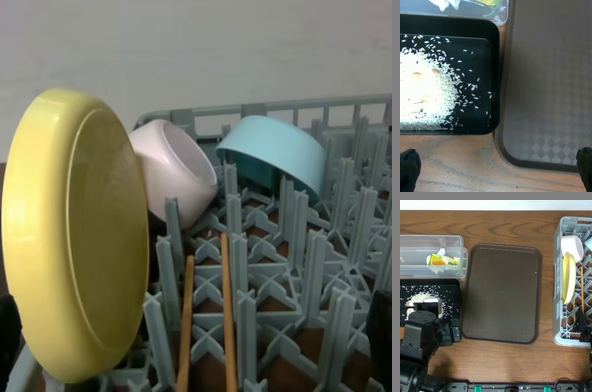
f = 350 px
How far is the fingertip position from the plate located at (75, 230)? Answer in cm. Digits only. 9.4
